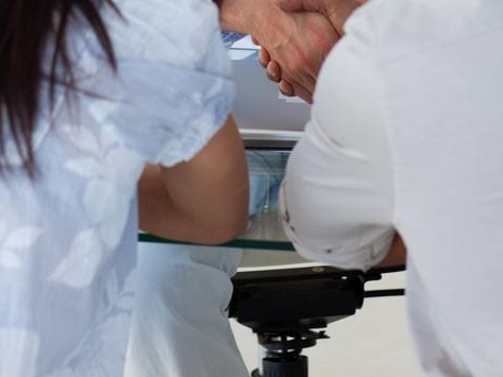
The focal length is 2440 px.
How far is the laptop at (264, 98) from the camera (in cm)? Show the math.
Endpoints: (250, 43), (260, 150)
Physical span ~ 9.6 cm
Apparent span = sqrt((260 - 250)**2 + (150 - 43)**2) = 107 px
Depth = focal length * physical span / apparent span = 2440 * 9.6 / 107 = 218.9 cm
